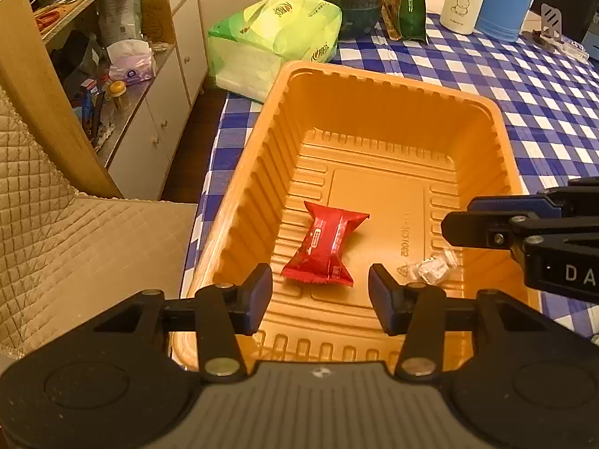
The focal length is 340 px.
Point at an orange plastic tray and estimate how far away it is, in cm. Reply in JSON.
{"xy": [505, 139], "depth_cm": 26.4}
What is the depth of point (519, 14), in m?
0.51
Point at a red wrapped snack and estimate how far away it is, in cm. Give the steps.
Pixel: (325, 249)
Edge pixels: (315, 283), (334, 207)
Span in pixels = √((334 - 315)² + (283 - 207)²) = 78 px
Real span ≈ 5.7 cm
Distance = focal length · real span / span in pixels = 340 · 5.7 / 78 = 24.8 cm
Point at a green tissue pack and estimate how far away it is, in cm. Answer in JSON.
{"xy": [276, 36], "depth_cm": 30.7}
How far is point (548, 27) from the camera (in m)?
0.53
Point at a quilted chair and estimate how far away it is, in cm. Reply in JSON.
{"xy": [37, 184], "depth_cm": 52.0}
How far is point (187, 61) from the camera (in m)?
1.13
